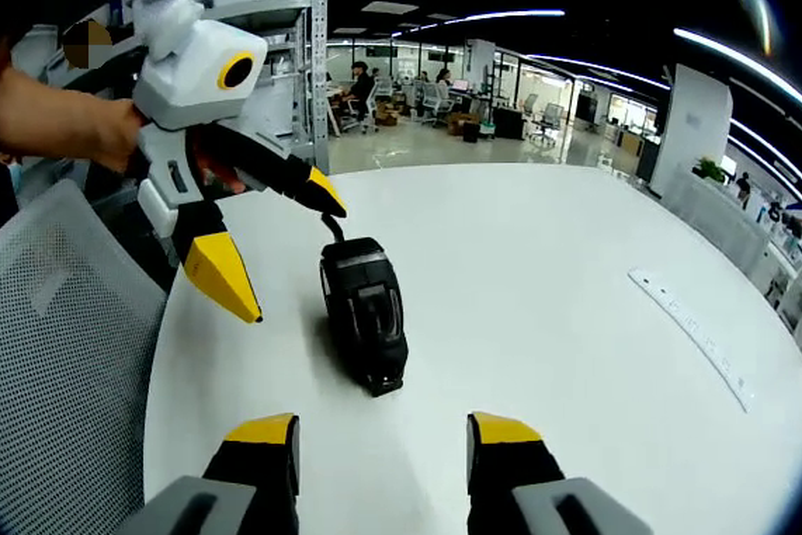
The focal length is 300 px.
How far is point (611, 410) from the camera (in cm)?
17.5
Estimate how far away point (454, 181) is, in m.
0.54
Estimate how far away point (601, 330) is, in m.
0.24
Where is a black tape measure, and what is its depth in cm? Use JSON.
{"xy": [360, 284], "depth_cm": 18.2}
